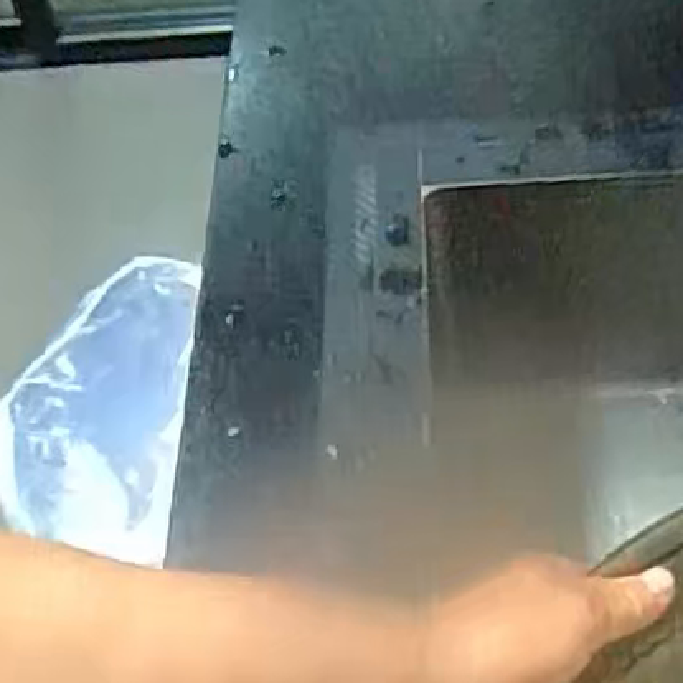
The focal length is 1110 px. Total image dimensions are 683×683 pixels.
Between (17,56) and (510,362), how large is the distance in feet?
4.344

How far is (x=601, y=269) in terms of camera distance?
644 millimetres

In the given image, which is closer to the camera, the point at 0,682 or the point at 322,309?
the point at 0,682

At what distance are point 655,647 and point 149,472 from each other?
321 mm

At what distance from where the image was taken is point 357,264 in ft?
1.754

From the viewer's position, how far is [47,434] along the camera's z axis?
0.612 metres

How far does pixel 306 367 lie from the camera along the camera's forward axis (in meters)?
0.513

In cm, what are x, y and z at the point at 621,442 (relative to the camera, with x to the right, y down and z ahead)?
(16.9, 6.1, 66.8)

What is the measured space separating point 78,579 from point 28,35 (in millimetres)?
1586

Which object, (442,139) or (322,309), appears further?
(442,139)

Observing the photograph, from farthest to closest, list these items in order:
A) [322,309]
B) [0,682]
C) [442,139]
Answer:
[442,139] > [322,309] > [0,682]

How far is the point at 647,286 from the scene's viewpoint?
65.1 cm

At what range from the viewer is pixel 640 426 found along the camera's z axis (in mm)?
662

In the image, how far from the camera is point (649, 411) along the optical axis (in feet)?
2.165

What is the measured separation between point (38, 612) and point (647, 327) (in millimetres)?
449

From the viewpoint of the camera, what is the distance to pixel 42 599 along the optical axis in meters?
0.324

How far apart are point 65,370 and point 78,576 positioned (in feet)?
0.941

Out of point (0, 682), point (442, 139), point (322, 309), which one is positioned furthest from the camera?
point (442, 139)

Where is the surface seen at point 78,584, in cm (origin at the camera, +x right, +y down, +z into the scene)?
(-7.7, 7.1, 33.5)

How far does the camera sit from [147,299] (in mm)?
638

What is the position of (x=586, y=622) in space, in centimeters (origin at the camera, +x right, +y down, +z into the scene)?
(8.2, 9.4, 37.4)

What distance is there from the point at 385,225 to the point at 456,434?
179 millimetres
